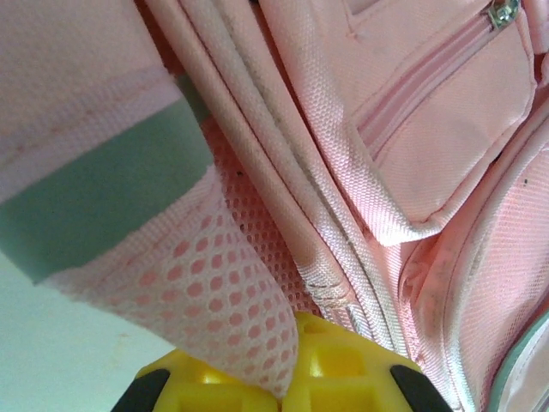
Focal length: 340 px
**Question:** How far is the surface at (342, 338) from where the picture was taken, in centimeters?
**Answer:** approx. 7.4 cm

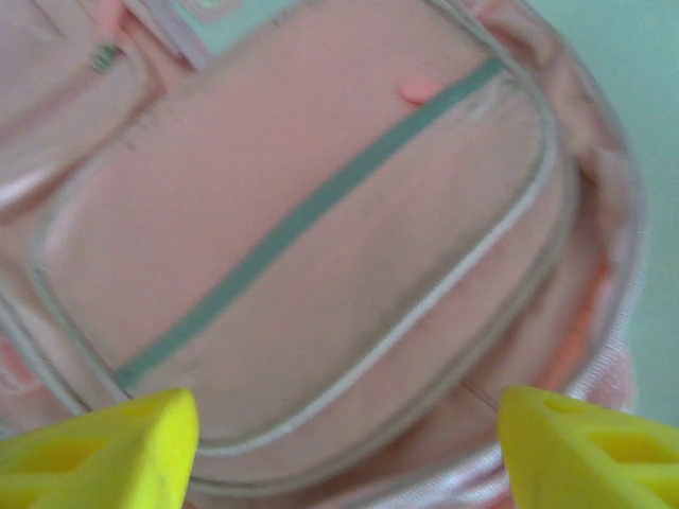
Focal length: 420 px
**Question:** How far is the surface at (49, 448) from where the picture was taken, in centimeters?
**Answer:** approx. 7.0 cm

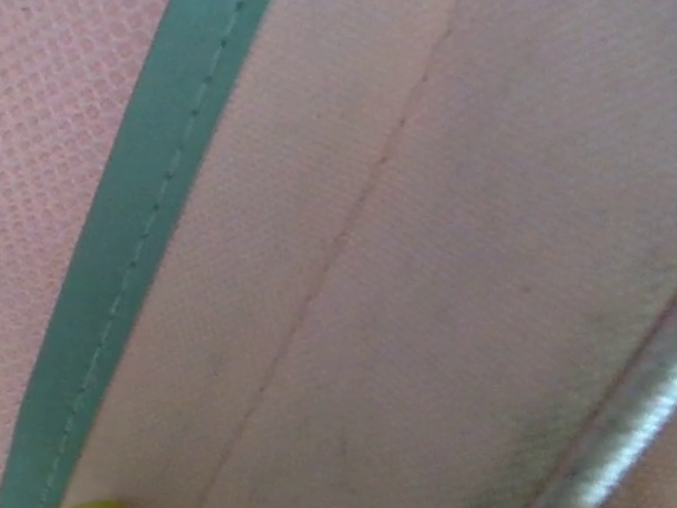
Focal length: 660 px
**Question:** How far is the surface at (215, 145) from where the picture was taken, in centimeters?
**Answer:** approx. 7.7 cm

